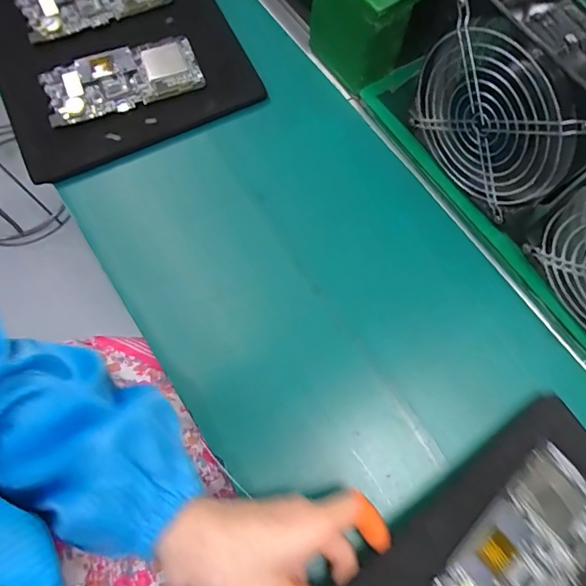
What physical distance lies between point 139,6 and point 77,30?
7.6 centimetres

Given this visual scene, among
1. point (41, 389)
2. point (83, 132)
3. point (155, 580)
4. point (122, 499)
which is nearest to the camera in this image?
point (122, 499)

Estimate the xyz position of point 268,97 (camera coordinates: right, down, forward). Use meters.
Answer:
(-0.026, -0.205, 0.460)

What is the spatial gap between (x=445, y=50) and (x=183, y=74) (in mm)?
271

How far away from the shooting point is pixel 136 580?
341mm

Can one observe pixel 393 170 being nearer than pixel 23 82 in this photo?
No

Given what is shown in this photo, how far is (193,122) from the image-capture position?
0.462 metres

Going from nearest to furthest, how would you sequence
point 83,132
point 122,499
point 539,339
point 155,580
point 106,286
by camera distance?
point 122,499 → point 155,580 → point 83,132 → point 539,339 → point 106,286

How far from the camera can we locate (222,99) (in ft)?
1.507

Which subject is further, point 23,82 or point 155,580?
point 23,82

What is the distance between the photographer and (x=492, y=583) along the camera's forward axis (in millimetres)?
303

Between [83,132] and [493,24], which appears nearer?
[493,24]

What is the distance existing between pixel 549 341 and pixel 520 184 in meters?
0.453

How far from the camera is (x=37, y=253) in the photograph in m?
1.290

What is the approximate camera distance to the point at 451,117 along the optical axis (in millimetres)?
365

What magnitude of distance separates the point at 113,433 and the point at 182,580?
0.320ft

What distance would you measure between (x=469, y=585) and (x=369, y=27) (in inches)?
17.18

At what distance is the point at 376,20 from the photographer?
0.367m

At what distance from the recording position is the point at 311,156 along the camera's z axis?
21.23 inches

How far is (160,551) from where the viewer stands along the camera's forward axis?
27.2cm

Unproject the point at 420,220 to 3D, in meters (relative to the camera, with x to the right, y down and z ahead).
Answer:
(0.190, -0.108, 0.653)

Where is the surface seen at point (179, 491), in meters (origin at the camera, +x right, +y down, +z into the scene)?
(-0.074, 0.130, 0.289)

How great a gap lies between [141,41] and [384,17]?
0.268 m
